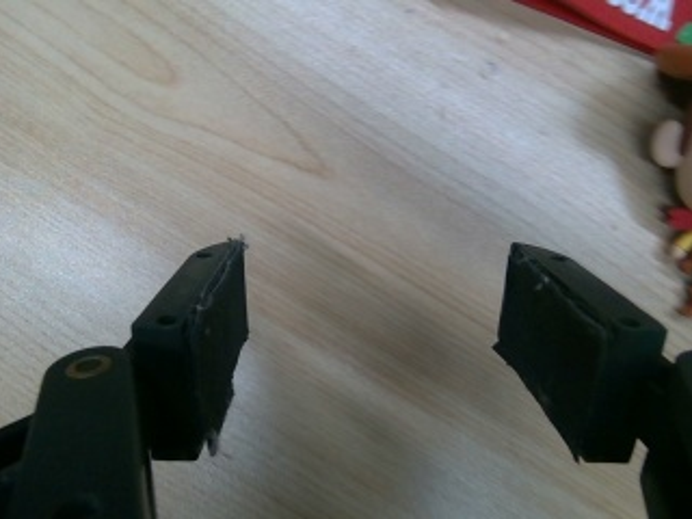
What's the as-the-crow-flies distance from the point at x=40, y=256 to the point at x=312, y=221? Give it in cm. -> 7.6 centimetres.
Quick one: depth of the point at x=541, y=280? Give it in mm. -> 86 millimetres.
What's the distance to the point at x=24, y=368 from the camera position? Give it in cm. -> 12.7 centimetres.
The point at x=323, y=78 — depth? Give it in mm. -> 128 millimetres.
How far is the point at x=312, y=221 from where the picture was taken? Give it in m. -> 0.128 metres.
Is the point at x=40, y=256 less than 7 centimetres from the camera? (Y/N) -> N.
